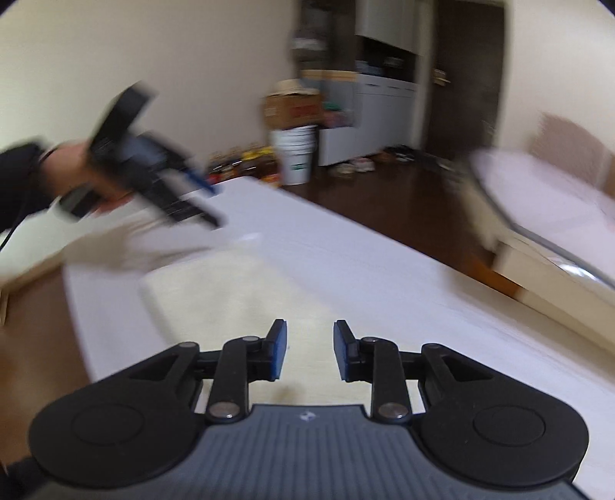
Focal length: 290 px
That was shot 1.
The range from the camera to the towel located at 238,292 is 0.3 meters.
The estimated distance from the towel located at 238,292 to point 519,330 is 0.3 meters.
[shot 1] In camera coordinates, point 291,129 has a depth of 1.9 meters.
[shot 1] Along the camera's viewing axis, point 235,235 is 0.4 meters out.
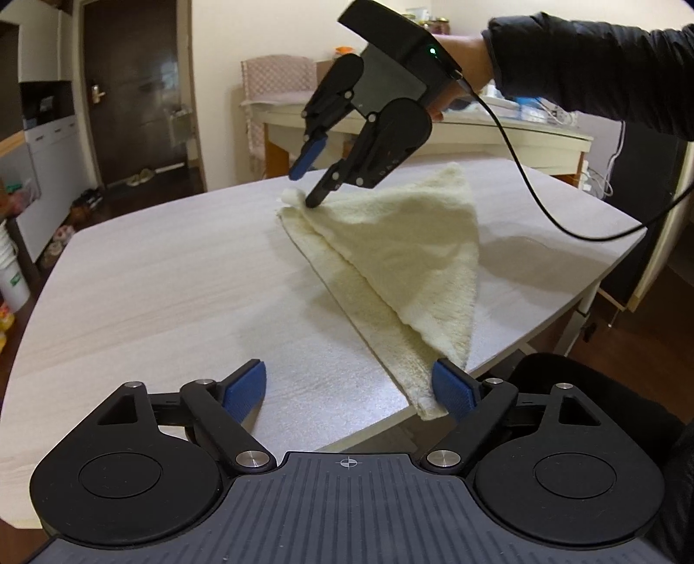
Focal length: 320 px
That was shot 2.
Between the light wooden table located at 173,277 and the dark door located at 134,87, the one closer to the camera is the light wooden table.
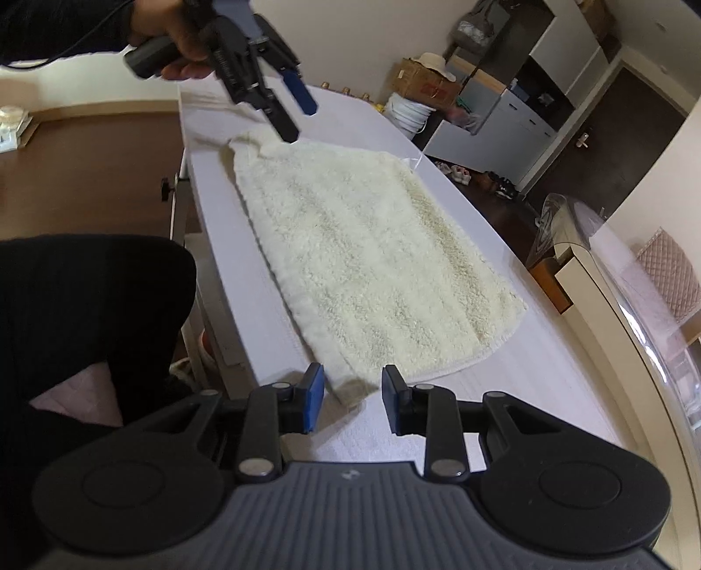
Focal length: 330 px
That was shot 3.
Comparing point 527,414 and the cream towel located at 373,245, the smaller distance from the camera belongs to point 527,414.
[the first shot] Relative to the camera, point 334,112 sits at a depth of 2.1 meters.
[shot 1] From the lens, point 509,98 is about 1.1 meters away.
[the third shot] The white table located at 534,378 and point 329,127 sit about 0.4 meters from each other.
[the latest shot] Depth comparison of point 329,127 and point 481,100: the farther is point 481,100.
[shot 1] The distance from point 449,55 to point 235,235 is 3.4 meters.
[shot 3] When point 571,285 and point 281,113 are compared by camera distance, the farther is point 571,285.
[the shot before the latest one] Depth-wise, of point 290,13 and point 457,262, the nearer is point 457,262.
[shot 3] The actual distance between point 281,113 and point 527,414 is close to 0.3 meters.
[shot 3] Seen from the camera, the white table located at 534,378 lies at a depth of 0.3 meters.
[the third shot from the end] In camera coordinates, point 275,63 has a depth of 1.8 meters.
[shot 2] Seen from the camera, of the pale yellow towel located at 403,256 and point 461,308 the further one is the pale yellow towel located at 403,256.
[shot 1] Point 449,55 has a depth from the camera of 2.3 meters.
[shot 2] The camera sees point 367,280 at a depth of 0.2 meters.
